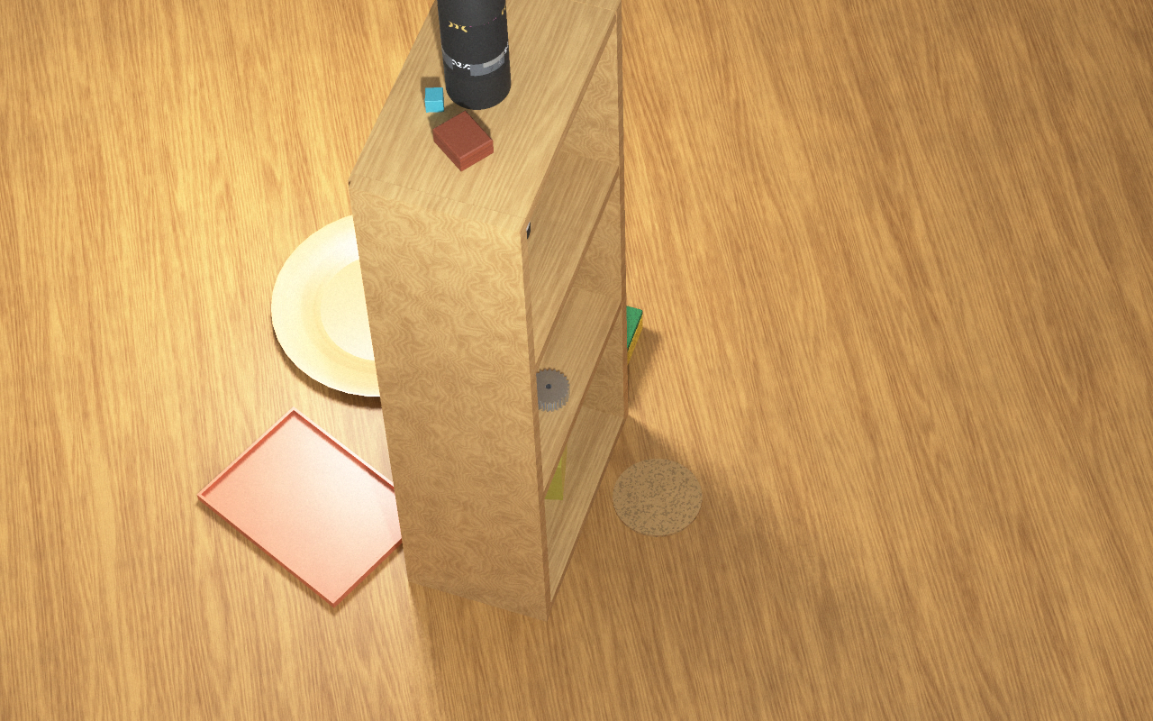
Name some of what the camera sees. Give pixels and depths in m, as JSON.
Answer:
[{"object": "gear", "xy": [552, 390], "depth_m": 2.892}, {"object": "coaster", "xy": [657, 497], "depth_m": 3.120}]

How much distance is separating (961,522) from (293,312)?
81.4 cm

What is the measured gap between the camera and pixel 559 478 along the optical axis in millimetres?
3068

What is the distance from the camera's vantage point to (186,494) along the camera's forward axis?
3.14m

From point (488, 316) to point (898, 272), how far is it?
85.2 centimetres

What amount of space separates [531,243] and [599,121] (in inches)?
5.40

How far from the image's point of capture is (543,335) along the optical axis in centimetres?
266.7

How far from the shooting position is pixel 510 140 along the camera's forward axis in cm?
250.3

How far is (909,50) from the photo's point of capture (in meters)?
3.48

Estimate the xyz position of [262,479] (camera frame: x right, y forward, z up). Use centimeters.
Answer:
(-35.5, 314.7, -13.5)

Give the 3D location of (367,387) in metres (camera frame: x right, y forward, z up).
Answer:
(-0.240, 3.199, -0.032)

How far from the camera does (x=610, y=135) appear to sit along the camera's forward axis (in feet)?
9.00

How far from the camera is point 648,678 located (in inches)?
118.08

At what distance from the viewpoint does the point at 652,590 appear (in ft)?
10.04

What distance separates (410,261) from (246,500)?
2.216 ft

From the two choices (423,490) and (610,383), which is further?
(610,383)

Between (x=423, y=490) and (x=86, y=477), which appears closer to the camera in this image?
(x=423, y=490)

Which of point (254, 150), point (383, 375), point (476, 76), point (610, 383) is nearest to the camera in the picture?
point (476, 76)
